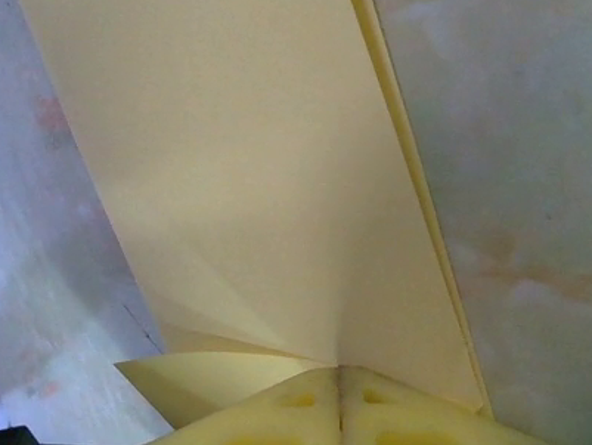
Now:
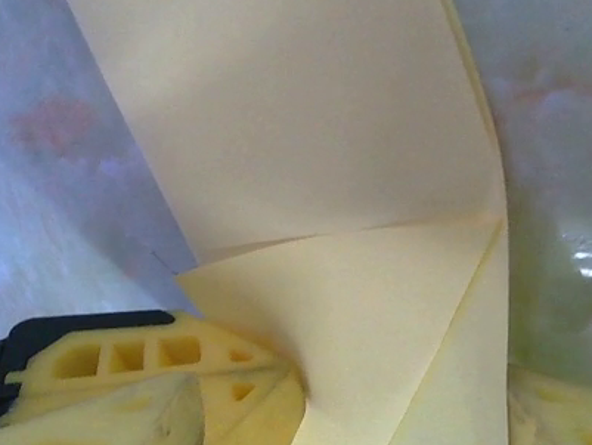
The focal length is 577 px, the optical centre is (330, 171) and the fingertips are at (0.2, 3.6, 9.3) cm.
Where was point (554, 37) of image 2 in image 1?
[532, 221]
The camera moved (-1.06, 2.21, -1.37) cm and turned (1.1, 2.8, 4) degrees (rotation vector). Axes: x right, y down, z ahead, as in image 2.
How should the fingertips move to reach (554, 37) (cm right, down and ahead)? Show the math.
In image 1: (532, 221)
Lens distortion: small
With the camera's turn undone = (532, 221) rotated by (-1.1, -2.8, -4) degrees = (504, 218)
Parallax in y = 218 - 37 = 181 px
Pixels from centre = 218 - 171 = 47 px
Depth = (focal length * move down - pixels from centre * move ahead) / parallax = (577 * 2.21 - 47 * (-1.37)) / 181 = (1275.17 - (-64.39)) / 181 = 1339.56 / 181 = 7.4 cm
Right of the camera = (x - centre x) * depth / focal length = (554 - 330) * 7.4 / 577 = 2.9 cm
Down from the camera = (y - centre y) * depth / focal length = (37 - 171) * 7.4 / 577 = -1.7 cm
From the fingertips = (right, down, depth) - fingertips = (2.9, -1.7, 7.4) - (0.2, 3.6, 9.3) = (2.7, -5.3, -1.9) cm
Between the fingers? no
